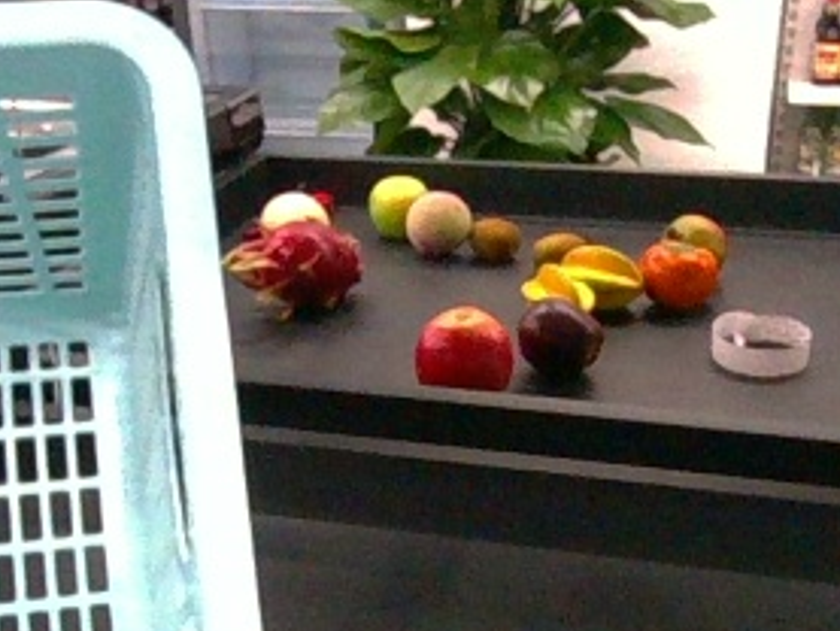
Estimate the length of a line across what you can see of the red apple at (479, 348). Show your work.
Physical size ~ 9.2 cm
Opposite edges: (416, 348), (514, 348)
Apparent size = 514 - 416 = 98 px
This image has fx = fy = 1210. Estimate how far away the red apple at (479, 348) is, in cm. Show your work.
Depth = focal length * physical size / apparent size = 1210 * 9.2 / 98 = 113.6 cm
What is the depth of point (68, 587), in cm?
54.0
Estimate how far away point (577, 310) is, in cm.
119.2
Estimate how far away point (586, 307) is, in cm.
128.5
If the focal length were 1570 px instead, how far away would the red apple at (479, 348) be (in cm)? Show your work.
Depth = focal length * physical size / apparent size = 1570 * 9.2 / 98 = 147.4 cm
